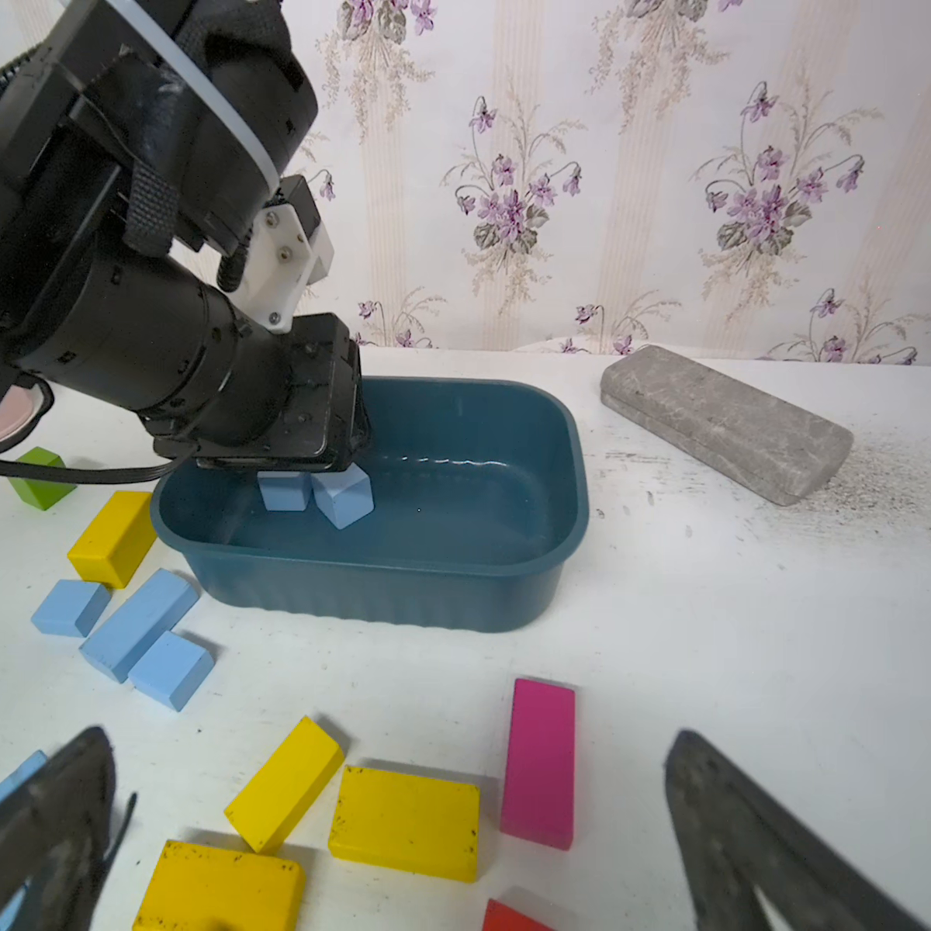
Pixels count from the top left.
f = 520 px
The lateral move that lines the hand up with the pink block is 6.6 cm to the right.
Relative to my fingers, the small blue cube located at (344, 493) is on my left.
